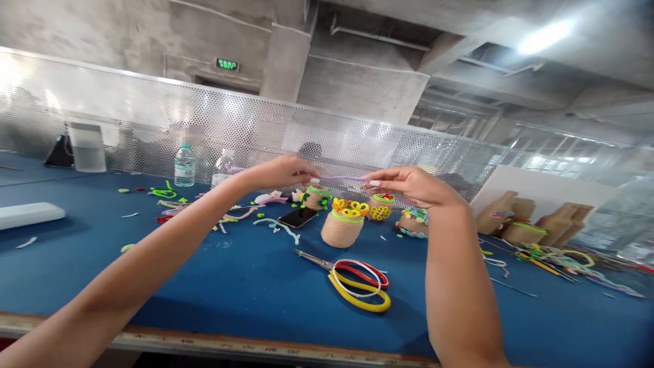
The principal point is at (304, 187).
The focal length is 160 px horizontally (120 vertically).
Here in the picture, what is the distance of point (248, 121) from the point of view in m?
0.652

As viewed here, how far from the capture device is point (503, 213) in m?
0.692

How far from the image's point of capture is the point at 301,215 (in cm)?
67.1

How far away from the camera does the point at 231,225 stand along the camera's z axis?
0.430m

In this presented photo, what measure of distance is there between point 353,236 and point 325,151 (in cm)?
46.9

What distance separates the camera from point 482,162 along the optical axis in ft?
2.345

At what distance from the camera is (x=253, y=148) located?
0.688m

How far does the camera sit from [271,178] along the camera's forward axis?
0.734 feet

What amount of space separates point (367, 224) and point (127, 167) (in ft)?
3.402

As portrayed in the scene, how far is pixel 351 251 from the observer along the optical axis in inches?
16.06

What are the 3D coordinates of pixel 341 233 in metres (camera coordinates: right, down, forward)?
(0.088, 0.145, 0.382)

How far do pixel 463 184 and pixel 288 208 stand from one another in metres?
0.835

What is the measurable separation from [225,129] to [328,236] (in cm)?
66.1

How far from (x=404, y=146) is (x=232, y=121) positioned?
2.388 feet

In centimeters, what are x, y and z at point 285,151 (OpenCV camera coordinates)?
(-7.7, -19.7, 68.7)

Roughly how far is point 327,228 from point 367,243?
14.8 centimetres

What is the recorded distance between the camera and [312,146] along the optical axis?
689mm

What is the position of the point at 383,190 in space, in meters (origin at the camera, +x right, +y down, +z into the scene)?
(0.143, 0.009, 0.291)
